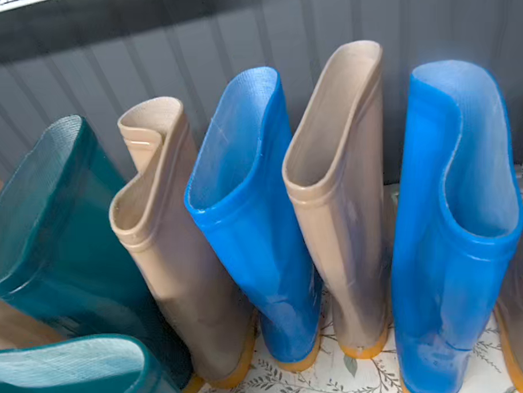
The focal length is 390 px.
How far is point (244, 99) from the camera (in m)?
0.31
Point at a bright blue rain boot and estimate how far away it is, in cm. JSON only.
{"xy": [462, 211], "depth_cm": 20.4}
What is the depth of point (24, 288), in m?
0.25
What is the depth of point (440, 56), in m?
0.49
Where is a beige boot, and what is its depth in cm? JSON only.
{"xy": [206, 307], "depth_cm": 34.4}
